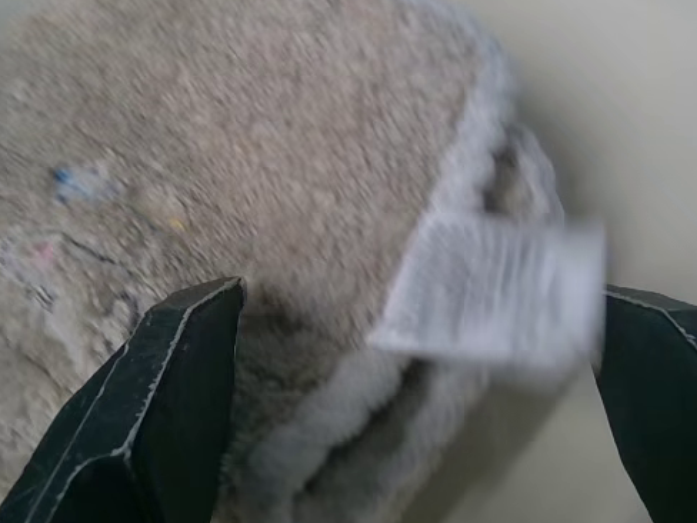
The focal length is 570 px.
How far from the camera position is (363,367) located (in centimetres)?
9.5

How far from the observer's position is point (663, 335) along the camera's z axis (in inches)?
2.95

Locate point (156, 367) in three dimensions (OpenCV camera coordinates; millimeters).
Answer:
(-22, 12, 67)

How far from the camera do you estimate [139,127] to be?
4.94 inches

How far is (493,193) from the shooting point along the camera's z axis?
10.3 centimetres

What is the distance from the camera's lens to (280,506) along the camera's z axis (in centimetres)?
8.8

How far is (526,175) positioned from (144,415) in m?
0.076

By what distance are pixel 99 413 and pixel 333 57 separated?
8.6cm

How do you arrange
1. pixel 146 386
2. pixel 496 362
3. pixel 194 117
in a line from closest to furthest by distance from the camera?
pixel 146 386, pixel 496 362, pixel 194 117

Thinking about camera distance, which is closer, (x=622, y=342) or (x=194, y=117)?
(x=622, y=342)

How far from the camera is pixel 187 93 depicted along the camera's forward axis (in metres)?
0.127

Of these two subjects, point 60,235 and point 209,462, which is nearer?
point 209,462

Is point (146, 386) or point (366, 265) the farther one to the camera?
point (366, 265)

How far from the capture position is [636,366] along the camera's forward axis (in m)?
0.081

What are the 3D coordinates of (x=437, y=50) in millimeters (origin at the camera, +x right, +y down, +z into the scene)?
(18, -42, 112)

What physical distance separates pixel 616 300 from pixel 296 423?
5.4 centimetres

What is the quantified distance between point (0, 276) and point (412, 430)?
0.087 metres

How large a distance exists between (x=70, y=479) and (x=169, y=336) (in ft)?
0.065

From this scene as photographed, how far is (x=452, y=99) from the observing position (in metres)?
0.107

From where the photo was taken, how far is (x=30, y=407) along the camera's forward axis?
4.29 inches

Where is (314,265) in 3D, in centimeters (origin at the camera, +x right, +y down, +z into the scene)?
(-0.6, 0.1, 10.4)

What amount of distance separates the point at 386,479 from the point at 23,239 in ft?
0.279

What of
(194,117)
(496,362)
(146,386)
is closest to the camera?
(146,386)
